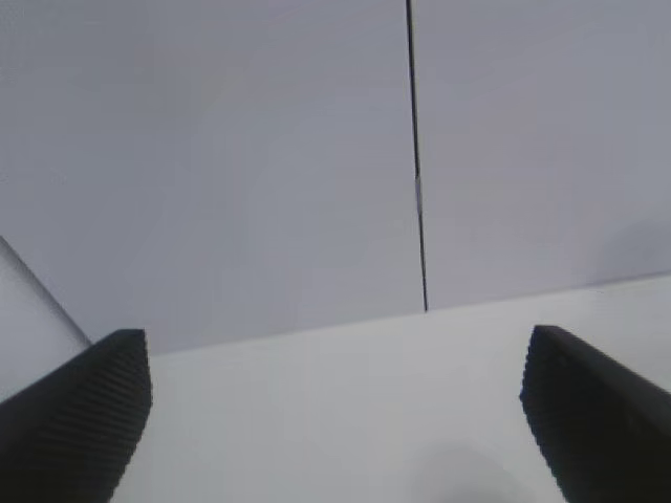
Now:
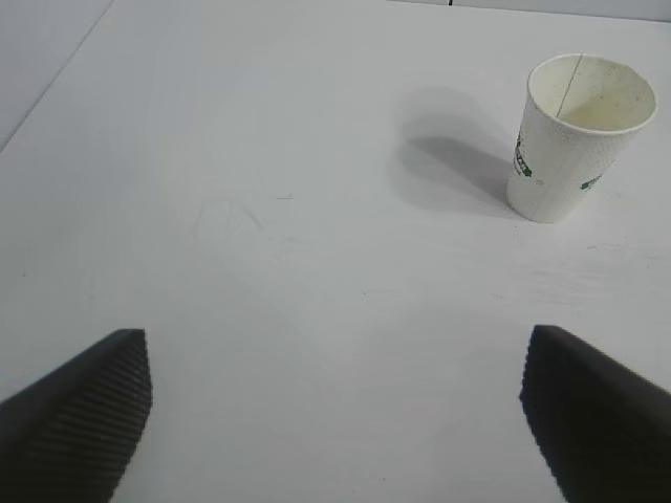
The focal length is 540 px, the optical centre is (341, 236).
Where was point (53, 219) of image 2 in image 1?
out of view
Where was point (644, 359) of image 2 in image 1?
out of view
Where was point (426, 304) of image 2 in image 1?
out of view
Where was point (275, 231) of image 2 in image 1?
out of view
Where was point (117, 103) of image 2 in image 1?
out of view
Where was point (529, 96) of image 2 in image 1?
out of view
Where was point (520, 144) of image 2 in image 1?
out of view
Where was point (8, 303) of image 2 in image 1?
out of view
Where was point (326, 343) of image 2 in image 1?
out of view
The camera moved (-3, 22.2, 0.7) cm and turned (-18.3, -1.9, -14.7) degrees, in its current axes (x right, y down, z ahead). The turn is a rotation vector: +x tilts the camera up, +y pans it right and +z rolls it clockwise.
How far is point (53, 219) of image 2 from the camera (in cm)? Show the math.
In image 1: out of view, so can't triangulate
Estimated depth ≈ 46.1 cm
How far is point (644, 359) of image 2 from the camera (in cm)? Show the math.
In image 1: out of view, so can't triangulate
Estimated depth ≈ 37.9 cm
